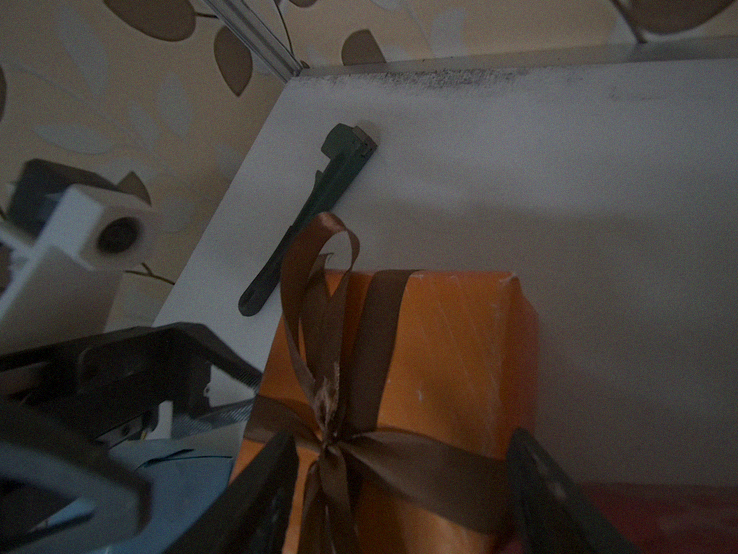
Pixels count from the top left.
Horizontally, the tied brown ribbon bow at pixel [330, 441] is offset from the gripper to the left.
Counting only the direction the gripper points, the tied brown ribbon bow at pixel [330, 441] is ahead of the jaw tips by 2.7 centimeters.
